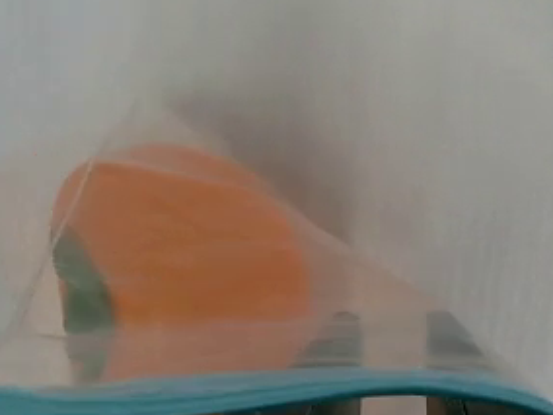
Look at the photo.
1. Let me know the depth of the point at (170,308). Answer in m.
Maybe 0.222 m.
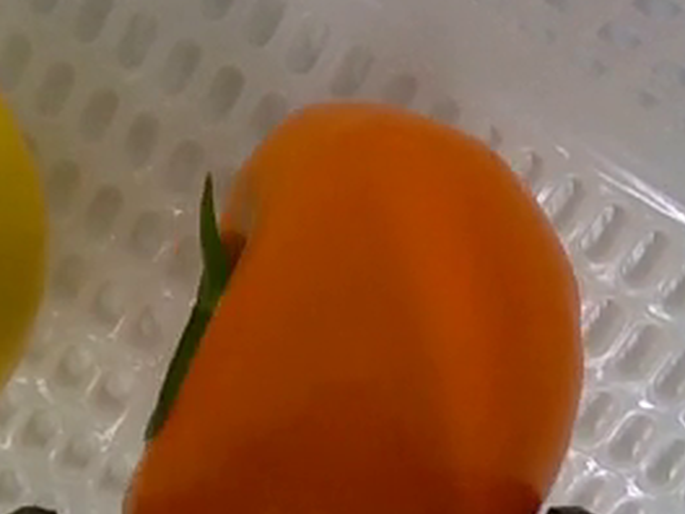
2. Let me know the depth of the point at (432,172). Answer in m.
Maybe 0.147 m.
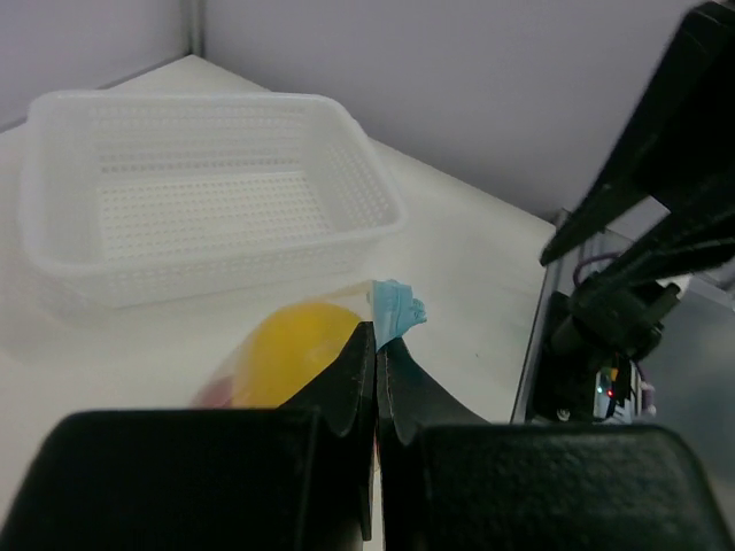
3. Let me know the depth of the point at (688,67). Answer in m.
Maybe 0.182 m.
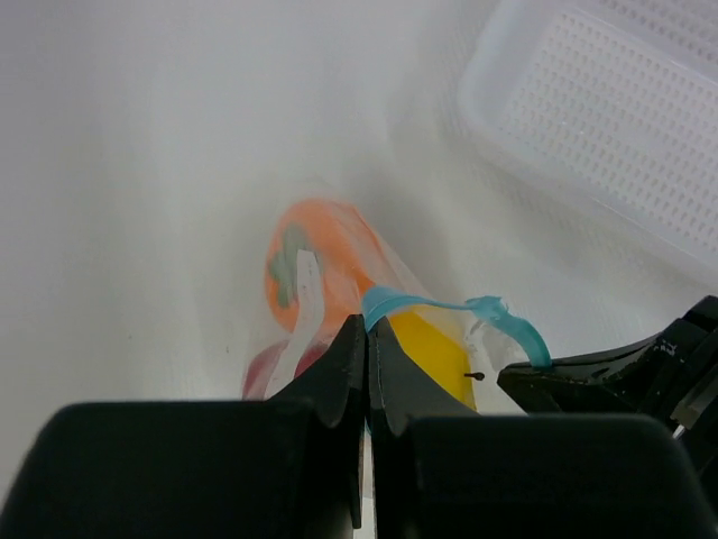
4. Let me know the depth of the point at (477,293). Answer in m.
Maybe 0.397 m.
